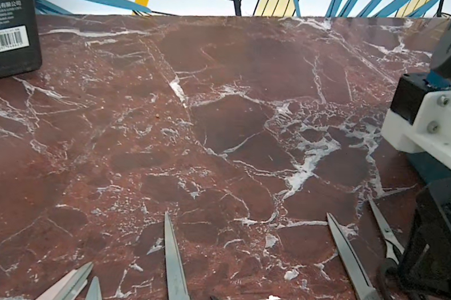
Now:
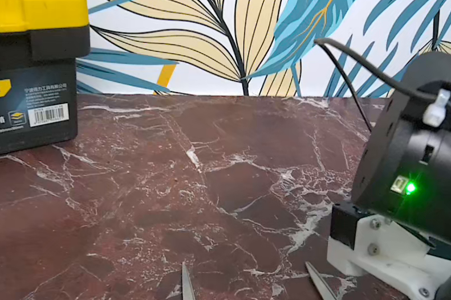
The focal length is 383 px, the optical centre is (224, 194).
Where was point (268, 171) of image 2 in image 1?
[263, 105]
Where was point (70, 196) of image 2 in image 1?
[36, 137]
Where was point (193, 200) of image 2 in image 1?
[177, 140]
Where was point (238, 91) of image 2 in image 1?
[228, 10]
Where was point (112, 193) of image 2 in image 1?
[83, 134]
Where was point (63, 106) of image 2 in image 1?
[20, 30]
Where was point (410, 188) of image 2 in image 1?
moved
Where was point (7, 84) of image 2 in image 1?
out of view
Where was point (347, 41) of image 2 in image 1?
out of view
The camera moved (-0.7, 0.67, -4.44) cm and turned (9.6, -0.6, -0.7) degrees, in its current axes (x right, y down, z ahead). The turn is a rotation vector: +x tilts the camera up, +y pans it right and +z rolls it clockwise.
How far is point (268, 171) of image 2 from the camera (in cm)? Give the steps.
Match in image 1: (263, 105)
Lens distortion: small, but non-square pixels can throw off triangulation
Estimated depth ≈ 48.8 cm
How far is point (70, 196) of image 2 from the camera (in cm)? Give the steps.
Match in image 1: (36, 137)
Lens distortion: small
Corrected for the turn = (36, 137) rotated by (-9.6, 0.6, 0.7) degrees = (43, 199)
Parallax in x = 43 - 70 = -27 px
Pixels from centre = 43 - 224 = -181 px
Depth = (focal length × move right - pixels from centre × move ahead) / parallax = (383 × (-0.7) - (-181) × (-4.44)) / (-27) = (-268.1 - 803.64) / (-27) = -1071.74 / (-27) = 39.7 cm
